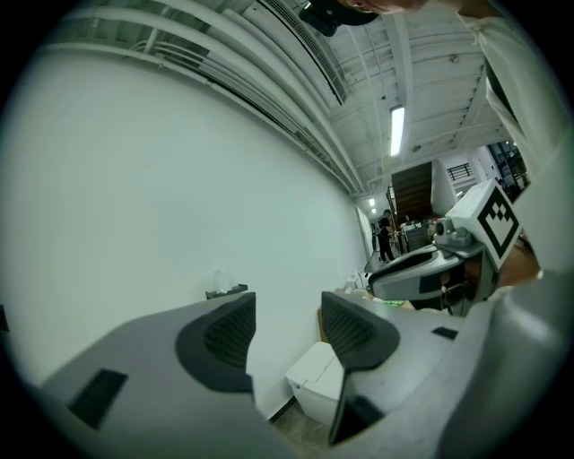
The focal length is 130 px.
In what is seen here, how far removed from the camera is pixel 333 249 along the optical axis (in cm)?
172.8

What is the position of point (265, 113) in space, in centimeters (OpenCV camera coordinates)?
(-24.1, -119.1, 113.8)

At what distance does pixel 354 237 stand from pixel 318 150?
2215mm

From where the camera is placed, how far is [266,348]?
611 mm

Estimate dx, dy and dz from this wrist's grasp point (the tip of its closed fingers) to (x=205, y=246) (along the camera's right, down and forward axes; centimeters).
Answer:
(-36.8, 2.4, 42.5)

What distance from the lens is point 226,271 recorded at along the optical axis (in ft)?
1.902

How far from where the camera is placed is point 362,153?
2307 mm

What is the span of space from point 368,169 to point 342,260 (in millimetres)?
2415

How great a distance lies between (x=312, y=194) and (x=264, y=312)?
1.380 meters

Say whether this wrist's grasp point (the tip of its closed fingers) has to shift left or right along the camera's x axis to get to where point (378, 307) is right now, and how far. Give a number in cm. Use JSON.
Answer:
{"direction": "right", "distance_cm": 5.0}

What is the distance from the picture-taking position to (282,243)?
0.961 m

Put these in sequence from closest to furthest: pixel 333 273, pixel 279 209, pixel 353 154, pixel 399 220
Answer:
pixel 279 209 → pixel 333 273 → pixel 353 154 → pixel 399 220

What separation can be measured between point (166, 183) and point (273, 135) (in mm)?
1177

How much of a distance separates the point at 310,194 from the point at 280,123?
888 mm

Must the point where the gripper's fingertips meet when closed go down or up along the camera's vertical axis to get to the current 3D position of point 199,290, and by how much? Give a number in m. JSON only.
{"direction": "down", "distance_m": 0.201}

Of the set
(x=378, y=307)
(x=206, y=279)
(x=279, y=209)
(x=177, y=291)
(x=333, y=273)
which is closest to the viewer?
(x=378, y=307)

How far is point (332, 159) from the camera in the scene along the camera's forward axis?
78.54 inches

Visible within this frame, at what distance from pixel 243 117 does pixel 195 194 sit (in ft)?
2.876

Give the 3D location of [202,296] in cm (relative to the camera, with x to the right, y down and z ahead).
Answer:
(-35.2, 27.8, 46.5)

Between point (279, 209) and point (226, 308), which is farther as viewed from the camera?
point (279, 209)

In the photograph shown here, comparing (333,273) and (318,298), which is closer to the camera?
(318,298)

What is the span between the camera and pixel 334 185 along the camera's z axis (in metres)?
2.726

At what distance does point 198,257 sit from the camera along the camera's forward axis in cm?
49.8

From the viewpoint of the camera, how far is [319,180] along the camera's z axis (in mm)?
2000

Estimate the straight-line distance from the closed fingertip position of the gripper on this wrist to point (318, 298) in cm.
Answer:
125.2

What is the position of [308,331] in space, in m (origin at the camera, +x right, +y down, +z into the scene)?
(0.166, 0.832, 0.932)

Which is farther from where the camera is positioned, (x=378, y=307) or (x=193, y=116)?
(x=193, y=116)
